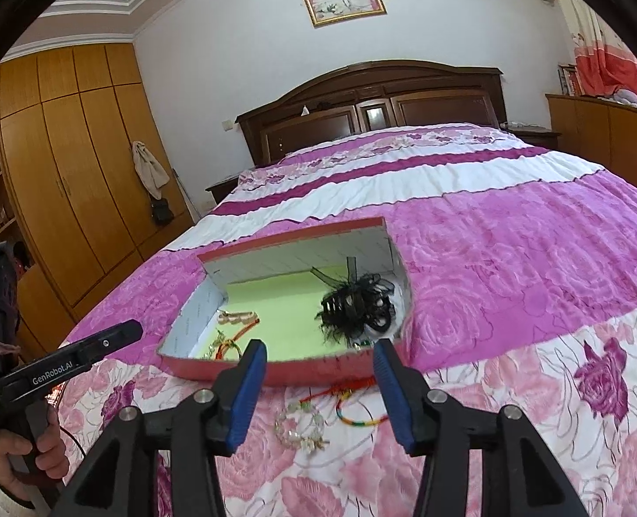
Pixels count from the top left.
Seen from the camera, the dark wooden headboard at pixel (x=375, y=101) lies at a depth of 64in.
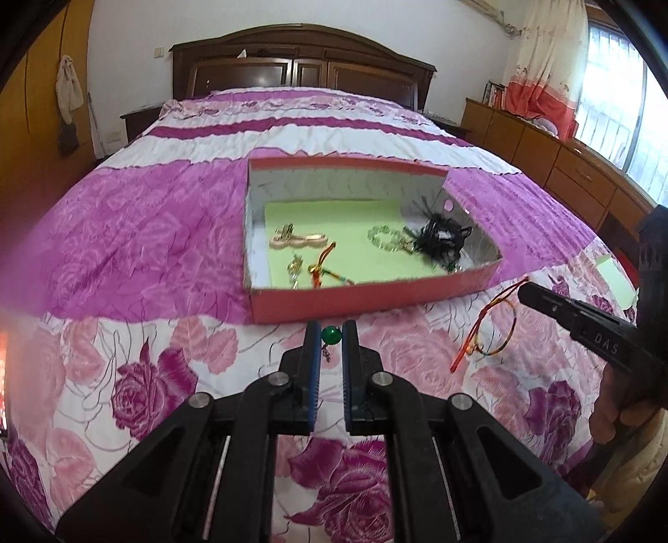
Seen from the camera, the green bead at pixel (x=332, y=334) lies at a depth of 5in.
